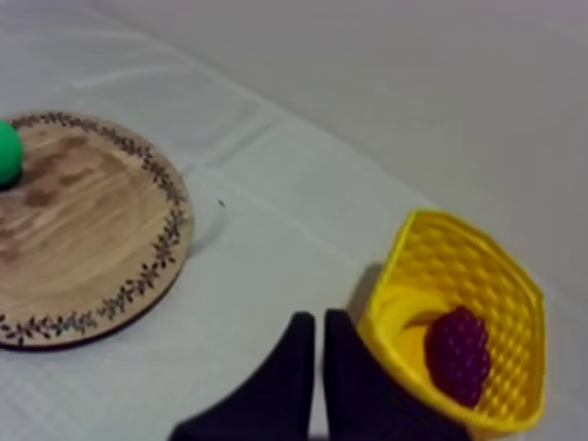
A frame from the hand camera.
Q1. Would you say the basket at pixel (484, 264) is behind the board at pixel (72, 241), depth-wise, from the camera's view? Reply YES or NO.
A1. YES

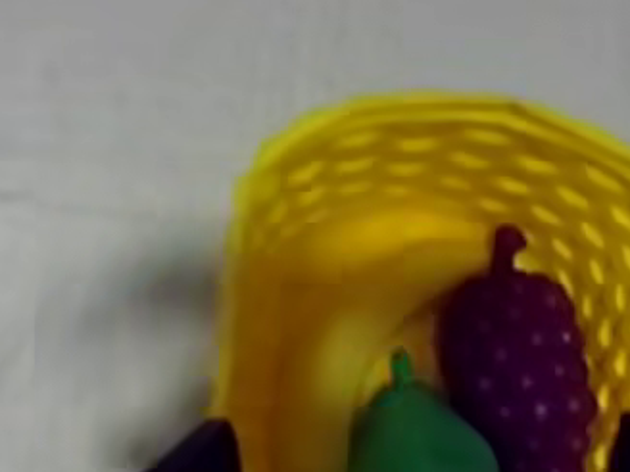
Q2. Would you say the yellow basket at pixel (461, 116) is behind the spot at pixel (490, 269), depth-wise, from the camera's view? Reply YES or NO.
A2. NO

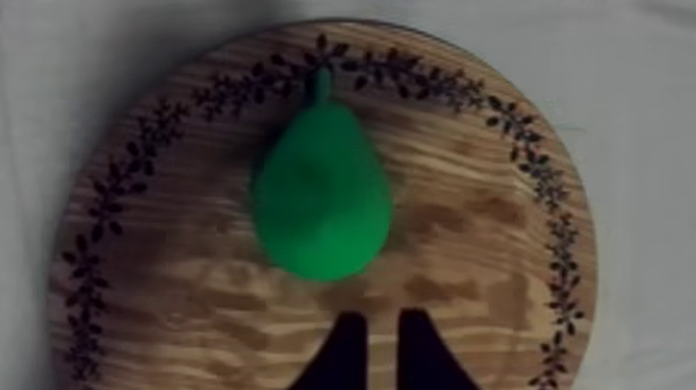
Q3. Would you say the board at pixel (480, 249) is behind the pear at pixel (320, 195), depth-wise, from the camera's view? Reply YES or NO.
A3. YES

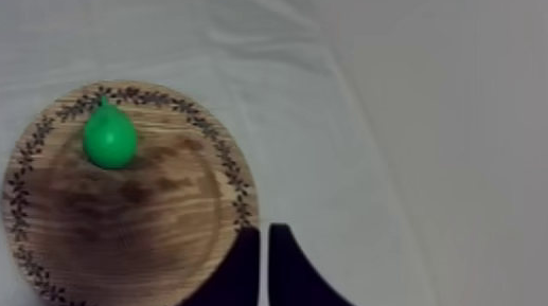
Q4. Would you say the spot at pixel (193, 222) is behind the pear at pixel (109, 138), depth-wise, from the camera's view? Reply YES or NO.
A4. YES

